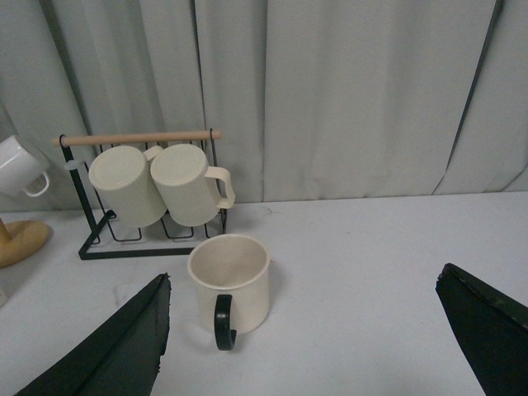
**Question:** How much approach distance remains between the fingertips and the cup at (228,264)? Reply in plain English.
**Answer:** 0.262 metres forward.

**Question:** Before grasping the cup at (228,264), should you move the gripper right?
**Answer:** no

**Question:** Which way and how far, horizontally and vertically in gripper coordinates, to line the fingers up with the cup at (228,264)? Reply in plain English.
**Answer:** Move 0.058 metres left and 0.222 metres down.

